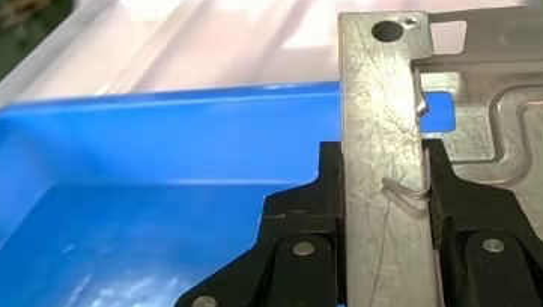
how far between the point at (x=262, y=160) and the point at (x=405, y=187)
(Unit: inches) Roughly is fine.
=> 11 inches
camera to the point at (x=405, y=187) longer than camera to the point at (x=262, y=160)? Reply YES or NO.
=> NO
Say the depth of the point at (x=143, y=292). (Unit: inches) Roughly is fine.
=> 16 inches
